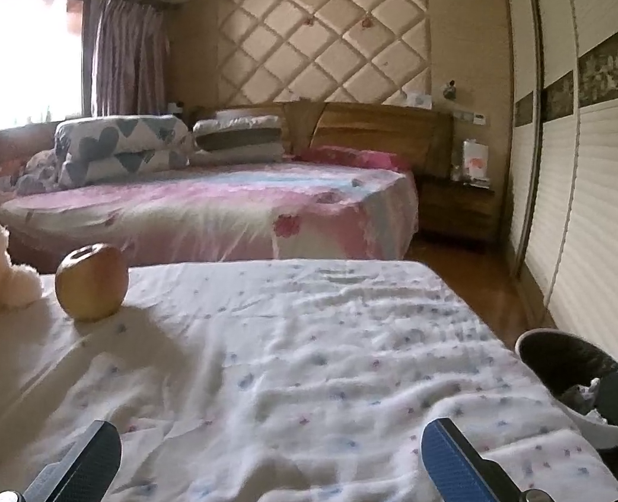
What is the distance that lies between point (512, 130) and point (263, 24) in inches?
85.69

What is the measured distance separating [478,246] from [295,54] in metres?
2.080

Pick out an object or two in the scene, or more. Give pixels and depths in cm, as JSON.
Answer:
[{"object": "bed", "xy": [219, 207], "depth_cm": 88.4}, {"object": "apple", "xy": [91, 280], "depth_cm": 34.7}]

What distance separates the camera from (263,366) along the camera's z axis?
0.300 metres

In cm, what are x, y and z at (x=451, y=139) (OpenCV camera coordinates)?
(104.5, -84.7, 247.0)

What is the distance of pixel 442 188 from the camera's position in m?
2.426

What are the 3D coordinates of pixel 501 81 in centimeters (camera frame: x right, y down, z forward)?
(144.4, -132.7, 226.5)

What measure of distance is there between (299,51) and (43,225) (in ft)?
8.006

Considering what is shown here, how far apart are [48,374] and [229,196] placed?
76.2 cm

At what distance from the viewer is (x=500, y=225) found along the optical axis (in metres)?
2.375

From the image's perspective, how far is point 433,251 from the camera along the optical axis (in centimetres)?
234.6

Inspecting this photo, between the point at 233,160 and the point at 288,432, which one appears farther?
the point at 233,160

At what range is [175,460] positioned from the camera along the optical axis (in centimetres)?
19.3

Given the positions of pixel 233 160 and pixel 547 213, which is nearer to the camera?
pixel 547 213

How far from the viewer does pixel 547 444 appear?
0.207 metres

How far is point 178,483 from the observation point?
17.6 cm

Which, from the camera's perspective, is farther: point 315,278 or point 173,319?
point 315,278

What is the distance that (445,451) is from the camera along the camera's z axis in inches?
3.47
